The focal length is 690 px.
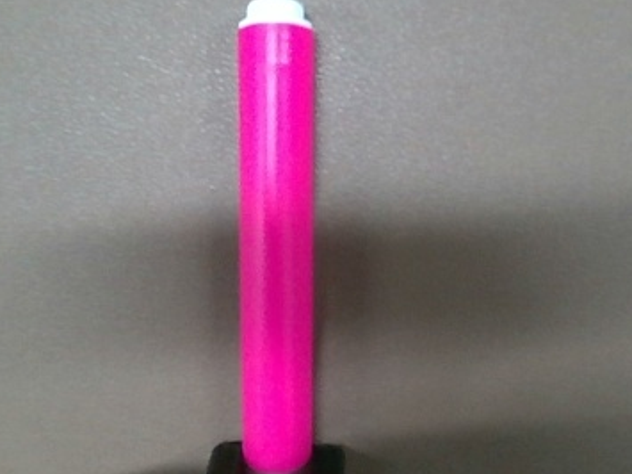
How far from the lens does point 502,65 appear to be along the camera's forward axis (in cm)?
14.1

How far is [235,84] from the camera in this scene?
14.3cm

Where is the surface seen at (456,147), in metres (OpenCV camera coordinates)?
(0.029, -0.019, 0.143)

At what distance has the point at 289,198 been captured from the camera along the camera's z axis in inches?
5.17

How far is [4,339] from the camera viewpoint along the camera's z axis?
15.2 cm

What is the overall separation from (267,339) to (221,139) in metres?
0.04

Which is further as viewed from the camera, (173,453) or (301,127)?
(173,453)

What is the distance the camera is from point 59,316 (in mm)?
151

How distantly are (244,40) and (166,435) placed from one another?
0.284 feet

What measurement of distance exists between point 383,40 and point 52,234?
8.1cm

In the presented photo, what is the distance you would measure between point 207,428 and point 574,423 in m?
0.08

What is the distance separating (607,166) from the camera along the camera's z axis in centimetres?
14.3

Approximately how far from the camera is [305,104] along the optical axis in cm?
13.1

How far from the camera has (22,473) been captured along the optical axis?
0.15 m

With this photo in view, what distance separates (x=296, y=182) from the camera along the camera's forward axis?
0.432 feet

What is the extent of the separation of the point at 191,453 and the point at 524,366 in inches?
2.97

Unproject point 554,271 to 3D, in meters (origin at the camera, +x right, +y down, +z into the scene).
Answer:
(0.051, 0.007, 0.146)

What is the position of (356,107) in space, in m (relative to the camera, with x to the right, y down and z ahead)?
(0.008, -0.027, 0.143)
